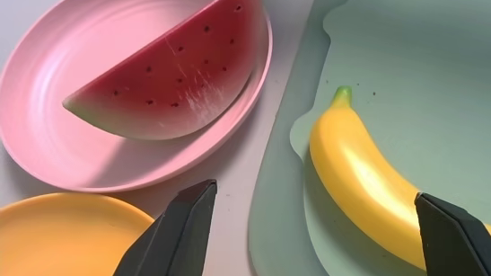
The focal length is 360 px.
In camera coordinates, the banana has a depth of one hundred eighty-three millimetres.
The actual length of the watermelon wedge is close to one hundred eighteen millimetres.
